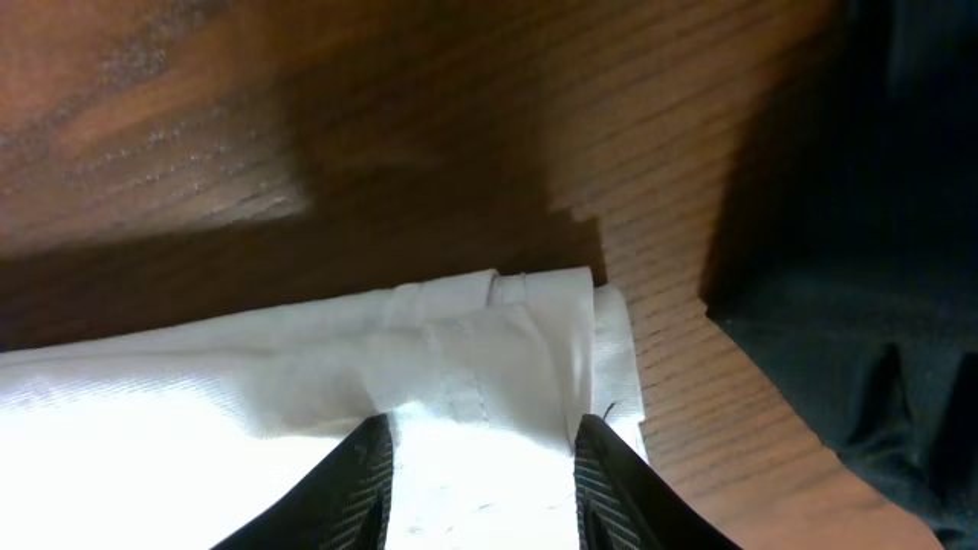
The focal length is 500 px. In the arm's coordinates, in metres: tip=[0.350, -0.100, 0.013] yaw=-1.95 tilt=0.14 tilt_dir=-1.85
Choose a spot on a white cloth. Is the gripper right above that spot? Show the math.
White cloth: at (171, 422)
Going straight down, the gripper lands at: (479, 431)
Error right in the picture ≈ -0.063 m
Error up in the picture ≈ 0.000 m
Picture right, in the arm's axes = (cos(yaw), sin(yaw)) = (cos(-1.95), sin(-1.95)) = (-0.370, -0.929)
Picture up, in the arm's axes = (-sin(yaw), cos(yaw)) = (0.929, -0.370)
Move = error right × picture right + error up × picture up = -0.063 × (-0.370, -0.929) + 0.000 × (0.929, -0.370) = (0.023, 0.059) m
Target = tip + move = (0.350, -0.100) + (0.023, 0.059) = (0.373, -0.041) m
Distance to move = √(0.023² + 0.059²) = 0.063 m
Lined up (within 0.02 m)? 0.063 ≥ 0.02, so no
